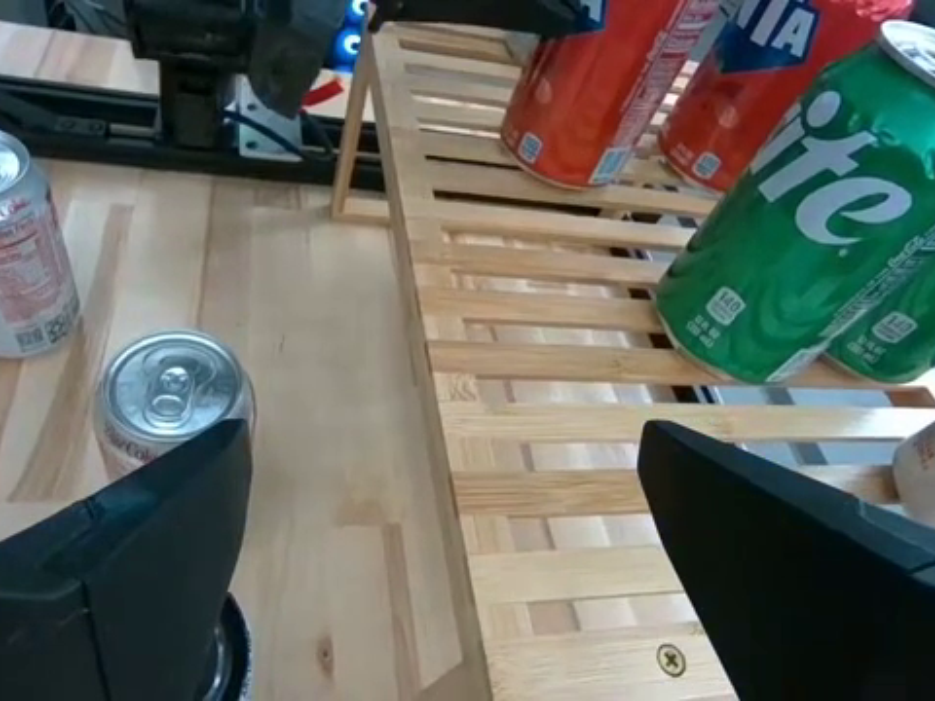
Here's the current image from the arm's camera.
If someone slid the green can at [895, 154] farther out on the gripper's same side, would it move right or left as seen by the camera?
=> right
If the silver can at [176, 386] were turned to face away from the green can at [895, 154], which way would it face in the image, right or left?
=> left
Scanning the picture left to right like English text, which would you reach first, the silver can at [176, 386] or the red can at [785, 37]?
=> the silver can
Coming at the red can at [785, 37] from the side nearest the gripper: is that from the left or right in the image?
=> left
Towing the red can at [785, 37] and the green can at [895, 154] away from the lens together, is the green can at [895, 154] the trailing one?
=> yes
